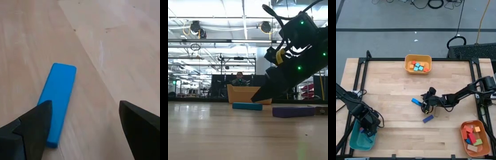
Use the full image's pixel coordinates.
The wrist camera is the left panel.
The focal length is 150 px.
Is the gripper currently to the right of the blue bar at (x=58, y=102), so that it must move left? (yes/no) yes
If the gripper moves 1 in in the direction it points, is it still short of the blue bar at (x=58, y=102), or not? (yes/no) no
